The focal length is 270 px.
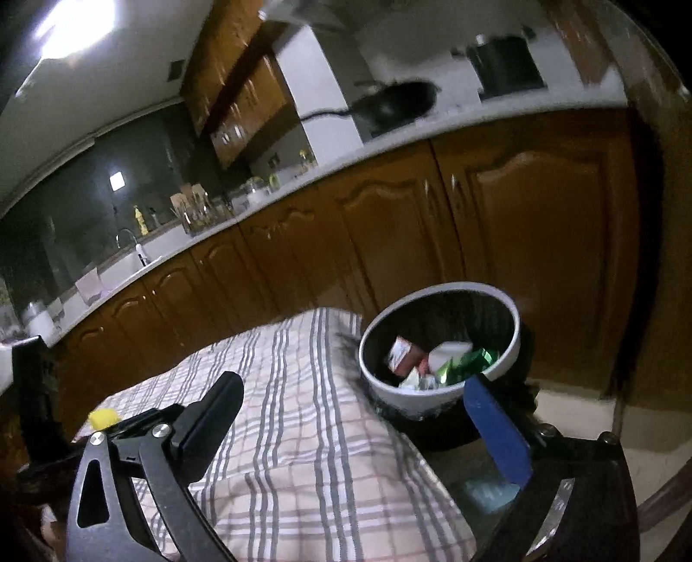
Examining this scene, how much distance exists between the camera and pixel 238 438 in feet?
0.931

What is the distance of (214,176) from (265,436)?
2314 mm

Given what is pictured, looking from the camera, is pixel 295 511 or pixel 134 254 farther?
pixel 134 254

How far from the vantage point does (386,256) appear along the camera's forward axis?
81.3cm

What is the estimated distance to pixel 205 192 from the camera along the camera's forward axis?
1.640m

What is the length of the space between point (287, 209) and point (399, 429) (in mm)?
993

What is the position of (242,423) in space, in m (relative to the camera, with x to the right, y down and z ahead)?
(-0.145, 0.166, 0.306)

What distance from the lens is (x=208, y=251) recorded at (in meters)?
1.420

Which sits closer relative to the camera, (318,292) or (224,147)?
(318,292)

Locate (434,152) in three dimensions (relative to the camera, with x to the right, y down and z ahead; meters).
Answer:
(0.187, -0.328, 0.520)

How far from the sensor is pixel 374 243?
2.668 feet

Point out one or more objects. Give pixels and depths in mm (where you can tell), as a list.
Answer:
- small yellow scrap (103, 418)
- red-and-white carton (404, 356): 355 mm
- brown cabinet doors (540, 241): 453 mm
- crinkled green wrapper (469, 361): 281 mm
- pale block (450, 349): 384 mm

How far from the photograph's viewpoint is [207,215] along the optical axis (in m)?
1.686

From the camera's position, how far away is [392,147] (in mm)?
566

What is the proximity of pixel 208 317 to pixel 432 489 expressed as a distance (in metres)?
1.574

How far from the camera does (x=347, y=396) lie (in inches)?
11.35

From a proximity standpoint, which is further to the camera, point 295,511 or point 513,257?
point 513,257

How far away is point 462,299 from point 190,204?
76.19 inches
